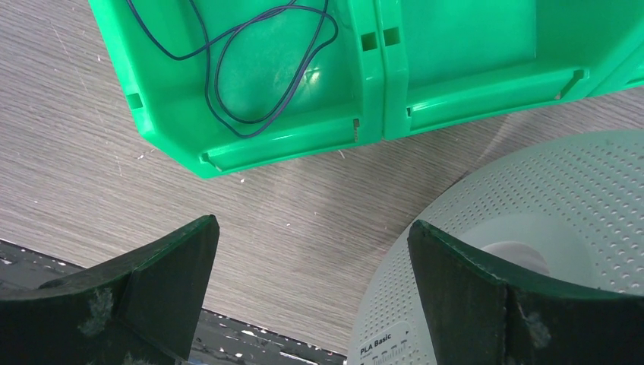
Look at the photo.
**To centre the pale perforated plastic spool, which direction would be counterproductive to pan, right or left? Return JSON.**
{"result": "left"}

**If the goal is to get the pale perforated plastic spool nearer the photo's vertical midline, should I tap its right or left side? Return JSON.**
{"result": "right"}

